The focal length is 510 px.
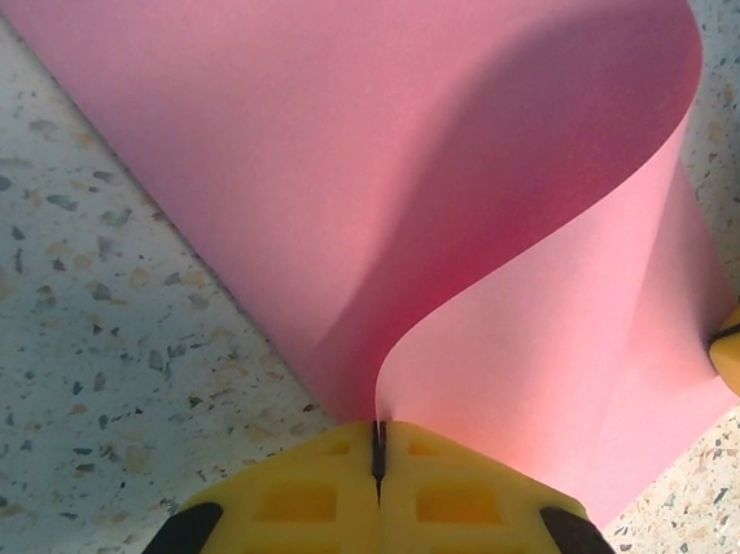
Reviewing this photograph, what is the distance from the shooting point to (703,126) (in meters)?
0.111

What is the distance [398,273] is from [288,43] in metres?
0.044

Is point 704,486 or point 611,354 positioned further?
point 704,486

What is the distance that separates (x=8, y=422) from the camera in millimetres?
79

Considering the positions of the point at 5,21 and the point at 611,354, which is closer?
the point at 5,21

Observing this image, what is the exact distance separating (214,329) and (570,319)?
7.2 cm

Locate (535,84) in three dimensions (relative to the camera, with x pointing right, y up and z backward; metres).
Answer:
(0.032, 0.037, -0.095)

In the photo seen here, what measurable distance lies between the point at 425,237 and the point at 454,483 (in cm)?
4.3

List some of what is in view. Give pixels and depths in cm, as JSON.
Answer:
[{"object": "speckled table", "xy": [75, 291], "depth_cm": 7.8}]

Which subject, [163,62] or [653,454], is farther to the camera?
[653,454]

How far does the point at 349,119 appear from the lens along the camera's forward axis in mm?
85

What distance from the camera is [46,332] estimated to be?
3.07 inches

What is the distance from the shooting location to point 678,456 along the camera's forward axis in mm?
133

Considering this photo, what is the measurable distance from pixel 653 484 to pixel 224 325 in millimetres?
118

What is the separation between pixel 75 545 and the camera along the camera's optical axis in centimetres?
8.7

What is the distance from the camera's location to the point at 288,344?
91mm

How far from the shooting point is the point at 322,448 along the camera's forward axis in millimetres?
78

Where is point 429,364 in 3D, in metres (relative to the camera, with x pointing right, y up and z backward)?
(0.012, -0.017, -0.100)
